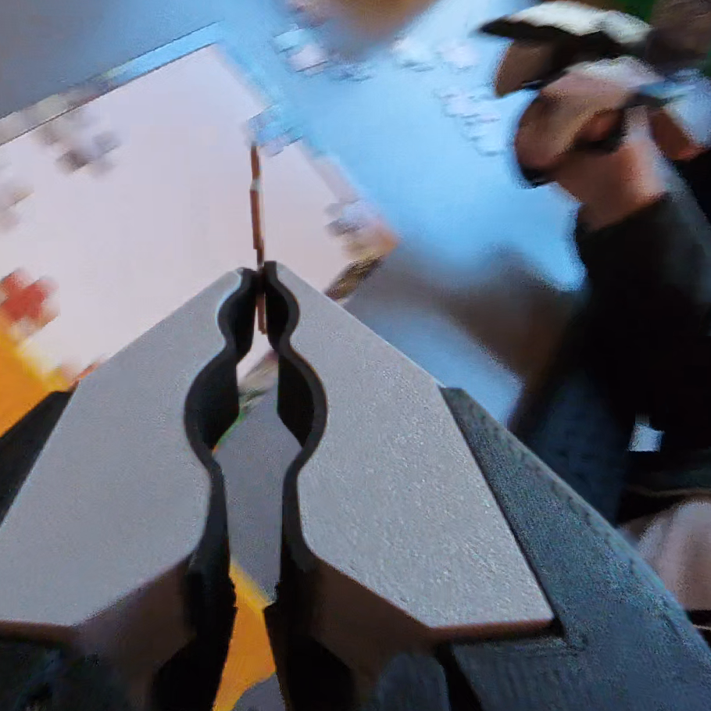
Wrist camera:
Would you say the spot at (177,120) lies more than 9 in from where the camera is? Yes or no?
yes
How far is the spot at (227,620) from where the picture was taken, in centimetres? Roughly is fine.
It's about 23 cm away.
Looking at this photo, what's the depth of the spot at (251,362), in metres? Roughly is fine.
It's 0.37 m away.
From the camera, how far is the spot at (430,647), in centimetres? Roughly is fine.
7 cm, roughly.
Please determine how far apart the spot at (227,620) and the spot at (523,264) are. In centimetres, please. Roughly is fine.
Somewhere around 45 cm.
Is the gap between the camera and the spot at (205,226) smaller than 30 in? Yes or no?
yes
